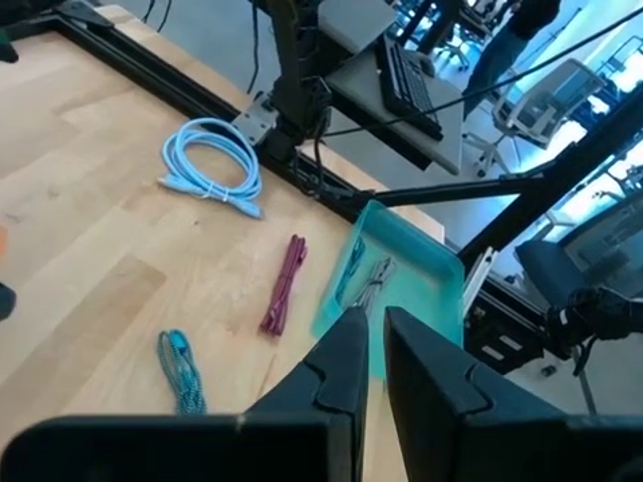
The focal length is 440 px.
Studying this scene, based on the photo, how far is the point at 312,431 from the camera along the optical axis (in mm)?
35

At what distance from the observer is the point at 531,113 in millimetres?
3678

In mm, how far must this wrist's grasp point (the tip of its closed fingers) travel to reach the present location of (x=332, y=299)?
421

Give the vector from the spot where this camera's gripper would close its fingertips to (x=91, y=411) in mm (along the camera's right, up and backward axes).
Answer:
(-196, -116, -237)

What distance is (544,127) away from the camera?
3707 millimetres

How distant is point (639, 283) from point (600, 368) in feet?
2.346

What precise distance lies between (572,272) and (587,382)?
72.7 centimetres

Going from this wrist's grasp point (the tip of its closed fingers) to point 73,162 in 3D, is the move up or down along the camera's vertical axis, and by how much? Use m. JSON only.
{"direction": "up", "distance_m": 0.110}

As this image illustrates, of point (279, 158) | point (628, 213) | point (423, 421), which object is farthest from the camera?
point (628, 213)

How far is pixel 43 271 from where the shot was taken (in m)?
0.401

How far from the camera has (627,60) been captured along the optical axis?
3.610 m

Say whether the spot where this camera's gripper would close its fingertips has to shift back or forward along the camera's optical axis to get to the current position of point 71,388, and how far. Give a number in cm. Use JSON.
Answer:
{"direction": "forward", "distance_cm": 24.0}

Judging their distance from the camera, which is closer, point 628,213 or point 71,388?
point 71,388

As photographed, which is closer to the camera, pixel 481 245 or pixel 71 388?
pixel 71 388

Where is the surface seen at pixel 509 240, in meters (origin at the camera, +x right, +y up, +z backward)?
(0.303, 0.001, -0.688)

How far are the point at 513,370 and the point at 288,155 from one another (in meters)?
0.590

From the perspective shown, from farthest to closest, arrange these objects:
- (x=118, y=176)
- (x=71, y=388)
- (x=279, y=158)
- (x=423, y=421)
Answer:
1. (x=279, y=158)
2. (x=118, y=176)
3. (x=71, y=388)
4. (x=423, y=421)

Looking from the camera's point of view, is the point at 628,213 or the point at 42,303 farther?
the point at 628,213

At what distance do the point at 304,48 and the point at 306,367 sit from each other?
1.581 ft

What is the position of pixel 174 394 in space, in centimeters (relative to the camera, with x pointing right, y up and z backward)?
(-13.0, -13.7, -38.7)

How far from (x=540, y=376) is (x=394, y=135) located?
80.33 inches

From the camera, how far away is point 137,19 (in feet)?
2.575

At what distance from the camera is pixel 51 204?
0.451m

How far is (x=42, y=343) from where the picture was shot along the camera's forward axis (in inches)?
14.18

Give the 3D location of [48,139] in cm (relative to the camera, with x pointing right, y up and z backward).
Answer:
(-31.3, 11.6, -50.5)

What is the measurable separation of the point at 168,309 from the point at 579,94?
13.416 feet

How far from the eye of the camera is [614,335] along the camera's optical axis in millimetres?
726
